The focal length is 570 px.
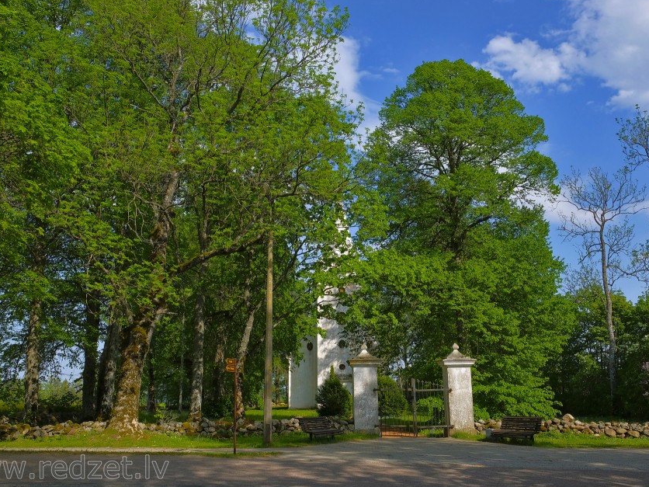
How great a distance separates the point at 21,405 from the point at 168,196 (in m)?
13.7

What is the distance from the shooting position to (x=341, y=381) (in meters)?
36.0

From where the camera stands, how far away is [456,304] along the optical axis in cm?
2295

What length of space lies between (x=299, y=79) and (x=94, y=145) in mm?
7644

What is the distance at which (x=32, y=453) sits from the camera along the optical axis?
14.7m

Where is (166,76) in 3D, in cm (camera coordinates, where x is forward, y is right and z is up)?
(2086, -575, 608)

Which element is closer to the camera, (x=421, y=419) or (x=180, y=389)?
(x=421, y=419)

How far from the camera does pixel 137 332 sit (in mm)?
18794

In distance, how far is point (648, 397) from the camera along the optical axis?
27.5 meters

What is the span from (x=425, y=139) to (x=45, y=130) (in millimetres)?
16688

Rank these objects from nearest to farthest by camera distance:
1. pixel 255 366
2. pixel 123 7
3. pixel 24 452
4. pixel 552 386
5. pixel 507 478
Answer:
pixel 507 478 → pixel 24 452 → pixel 123 7 → pixel 255 366 → pixel 552 386

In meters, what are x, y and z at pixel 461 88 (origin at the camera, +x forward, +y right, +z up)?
(25.46, 6.05, 6.86)

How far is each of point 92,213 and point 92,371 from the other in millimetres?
8473

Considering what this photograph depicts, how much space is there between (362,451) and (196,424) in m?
6.89

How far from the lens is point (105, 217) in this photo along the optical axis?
70.4 feet

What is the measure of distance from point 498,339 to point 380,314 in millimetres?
5031

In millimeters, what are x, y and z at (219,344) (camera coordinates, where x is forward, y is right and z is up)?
(29505, -5412, -5191)

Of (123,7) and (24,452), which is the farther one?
(123,7)

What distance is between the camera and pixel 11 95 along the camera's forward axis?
12.8 m

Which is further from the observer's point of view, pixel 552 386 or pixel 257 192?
pixel 552 386

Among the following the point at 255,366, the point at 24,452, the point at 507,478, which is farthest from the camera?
the point at 255,366

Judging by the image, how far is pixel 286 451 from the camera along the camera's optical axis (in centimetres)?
1511

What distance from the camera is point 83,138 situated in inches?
691
